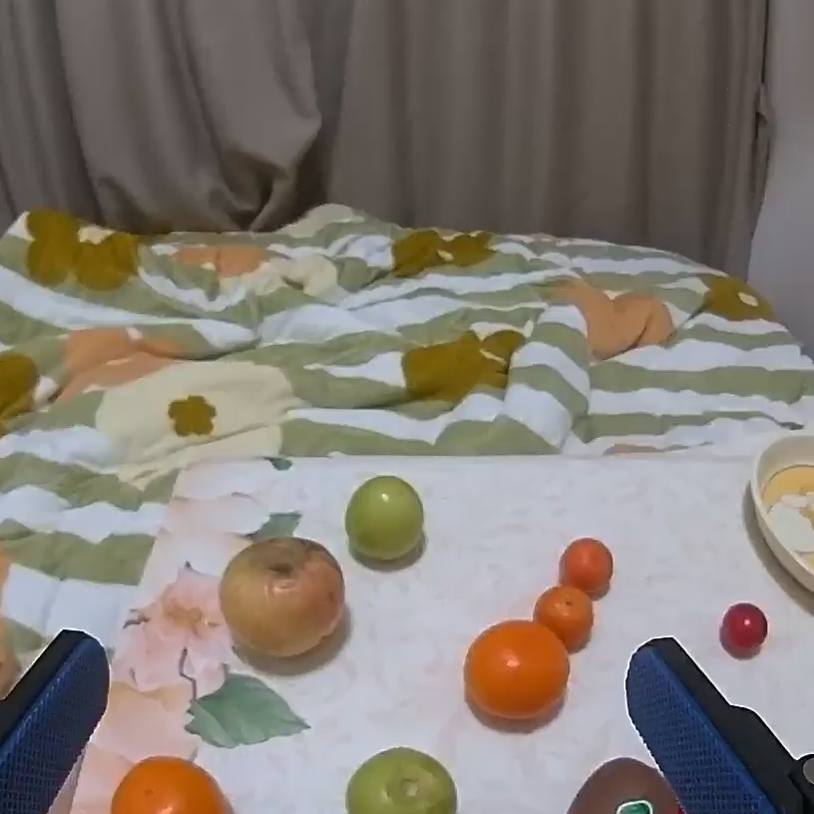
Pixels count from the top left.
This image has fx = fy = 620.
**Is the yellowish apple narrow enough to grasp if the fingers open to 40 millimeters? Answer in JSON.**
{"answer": false}

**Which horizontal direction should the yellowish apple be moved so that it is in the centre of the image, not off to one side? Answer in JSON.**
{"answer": "right"}

